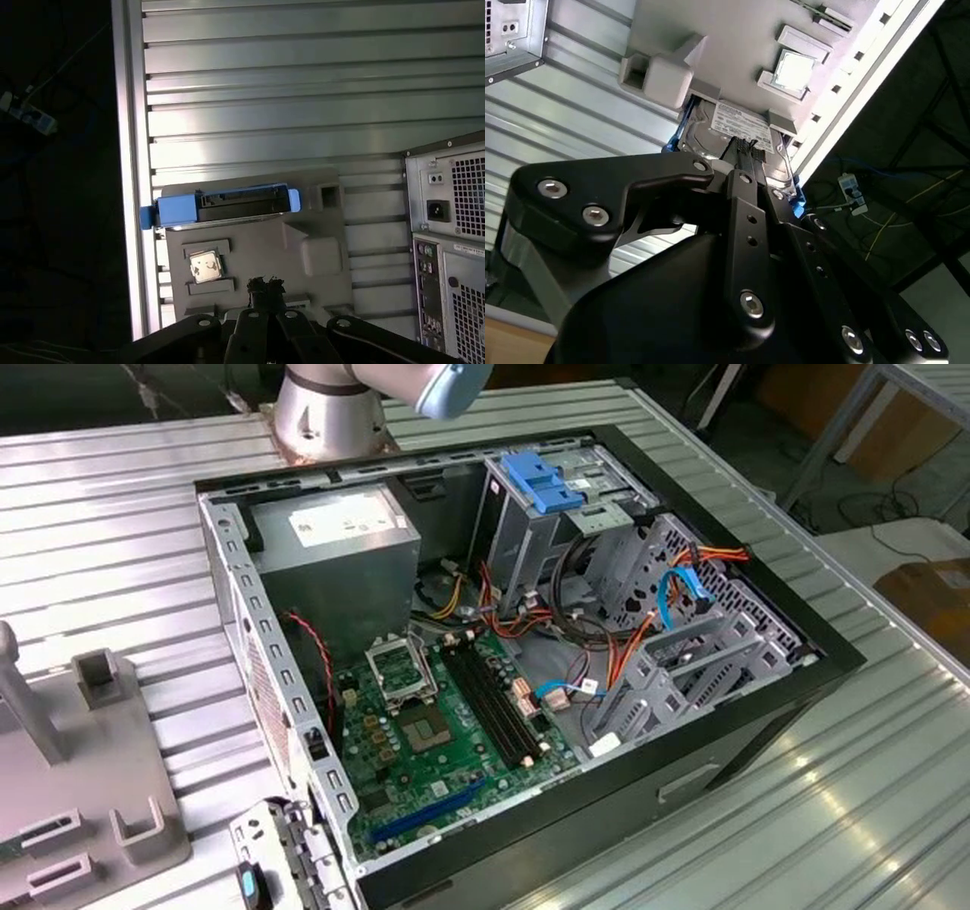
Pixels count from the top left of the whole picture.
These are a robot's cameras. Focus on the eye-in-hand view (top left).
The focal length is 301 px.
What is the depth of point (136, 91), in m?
0.368
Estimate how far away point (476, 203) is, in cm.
28.0
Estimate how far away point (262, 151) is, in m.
0.371
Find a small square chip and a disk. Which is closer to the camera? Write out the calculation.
Small square chip: pixel (205, 265), depth ~ 34.6 cm
Disk: pixel (219, 206), depth ~ 21.5 cm
Comparison: 21.5 < 34.6
Closer: disk
